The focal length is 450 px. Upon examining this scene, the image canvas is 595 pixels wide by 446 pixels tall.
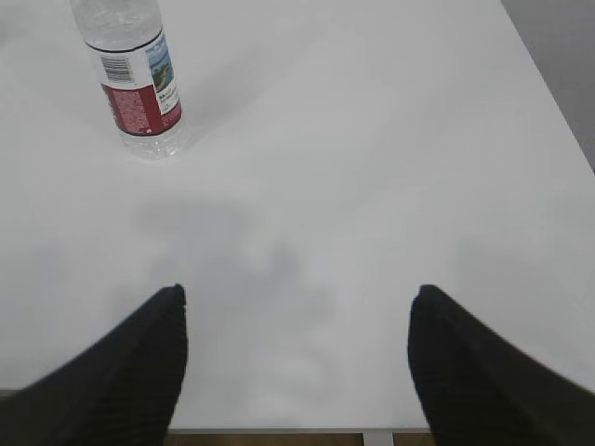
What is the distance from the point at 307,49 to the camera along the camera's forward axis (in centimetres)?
57.1

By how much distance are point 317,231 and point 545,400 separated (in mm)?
332

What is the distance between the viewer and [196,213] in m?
0.411

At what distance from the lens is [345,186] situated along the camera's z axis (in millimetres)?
436

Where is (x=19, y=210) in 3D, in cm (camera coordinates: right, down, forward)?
(-24.8, 0.4, 40.7)

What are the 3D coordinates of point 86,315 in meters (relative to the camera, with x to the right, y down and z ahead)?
(-0.161, 0.083, 0.348)

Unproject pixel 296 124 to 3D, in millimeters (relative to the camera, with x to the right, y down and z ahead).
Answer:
(-4, -87, 487)

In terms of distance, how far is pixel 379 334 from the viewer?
0.345m

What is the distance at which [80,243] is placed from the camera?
38.7cm

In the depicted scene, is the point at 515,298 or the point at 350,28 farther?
the point at 350,28

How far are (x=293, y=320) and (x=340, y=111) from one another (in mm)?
250

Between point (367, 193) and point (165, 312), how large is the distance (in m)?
0.346

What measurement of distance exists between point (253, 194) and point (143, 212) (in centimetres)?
9.9

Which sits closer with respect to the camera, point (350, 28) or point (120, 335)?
point (120, 335)

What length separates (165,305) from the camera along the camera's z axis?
0.102 metres

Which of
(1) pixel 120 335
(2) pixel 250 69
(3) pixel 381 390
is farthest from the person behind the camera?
(2) pixel 250 69

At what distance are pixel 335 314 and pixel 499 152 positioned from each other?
25.5 cm

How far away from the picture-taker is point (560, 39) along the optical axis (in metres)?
0.719

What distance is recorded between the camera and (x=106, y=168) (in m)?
0.441

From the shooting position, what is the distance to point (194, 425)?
0.302 m

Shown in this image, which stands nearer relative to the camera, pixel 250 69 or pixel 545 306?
pixel 545 306

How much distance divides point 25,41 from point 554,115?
0.625m

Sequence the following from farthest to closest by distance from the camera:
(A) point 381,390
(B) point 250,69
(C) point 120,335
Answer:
1. (B) point 250,69
2. (A) point 381,390
3. (C) point 120,335
